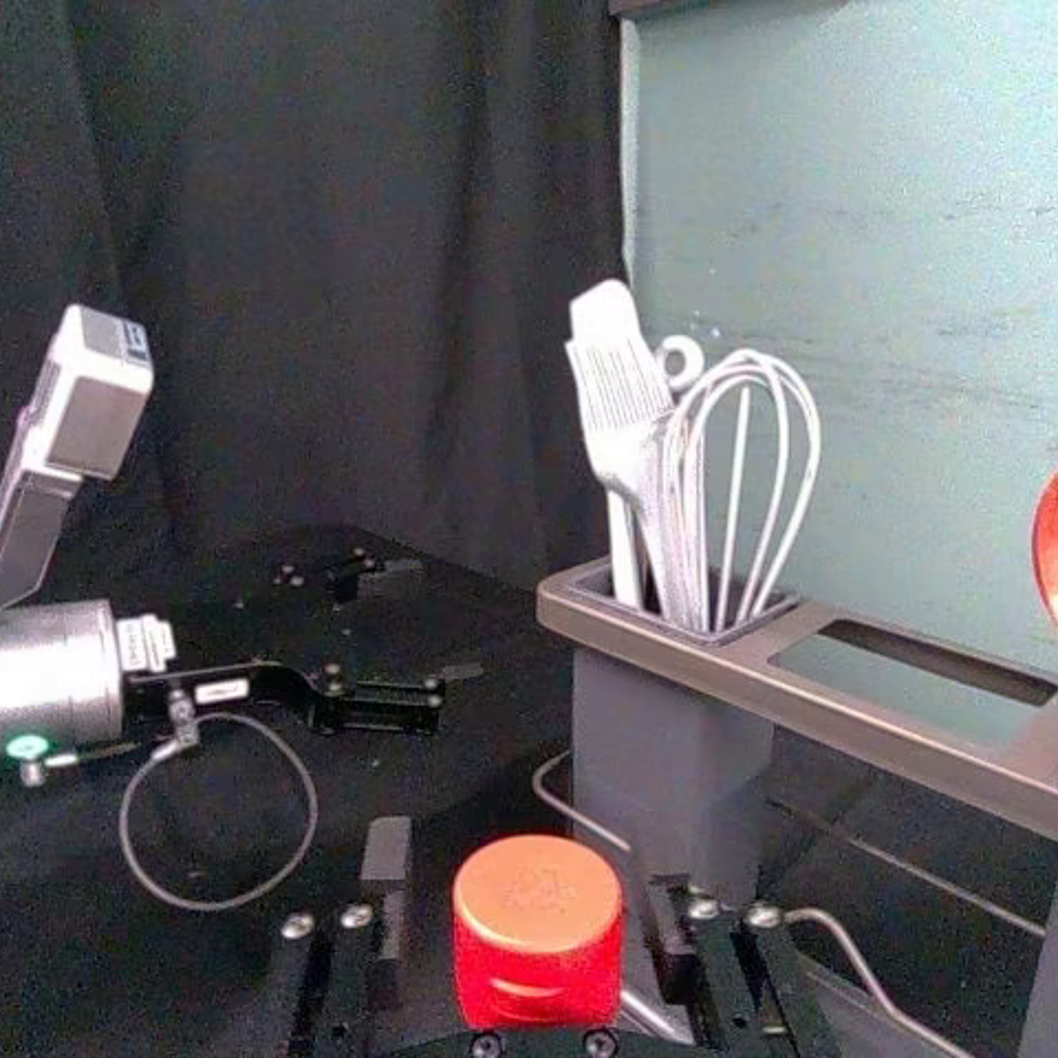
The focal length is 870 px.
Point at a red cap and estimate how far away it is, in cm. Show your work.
Position in the image: (536, 926)
Edge pixels: (452, 932), (624, 932)
Size in the image = 624 - 452 = 172 px
True size: about 2.9 cm
Distance = focal length * true size / size in the image = 870 * 2.9 / 172 = 14.7 cm
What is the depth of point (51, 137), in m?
0.662
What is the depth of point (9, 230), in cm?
66.5
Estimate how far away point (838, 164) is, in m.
0.720
